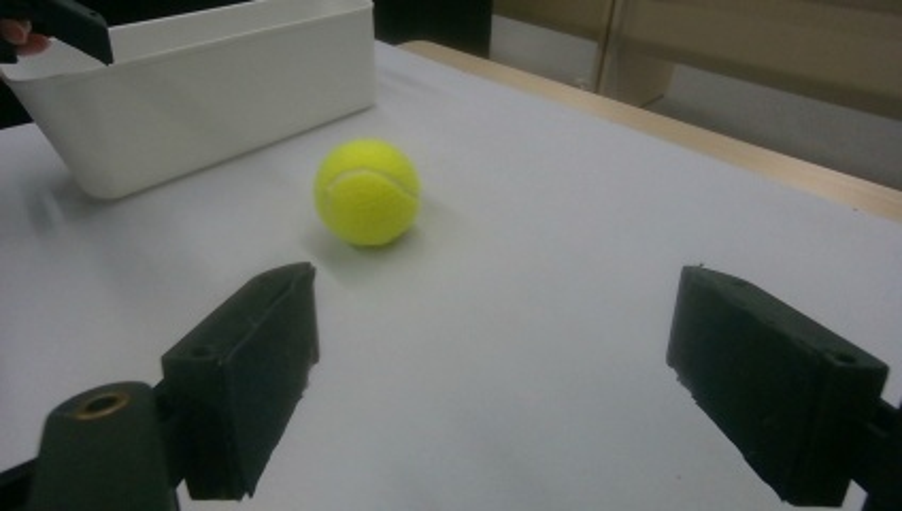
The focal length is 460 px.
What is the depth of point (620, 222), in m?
0.329
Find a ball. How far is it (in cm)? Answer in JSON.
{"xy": [366, 192], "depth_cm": 26.7}
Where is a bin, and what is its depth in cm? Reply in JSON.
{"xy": [213, 96], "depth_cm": 35.8}
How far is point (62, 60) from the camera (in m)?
0.354
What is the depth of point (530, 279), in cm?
28.5
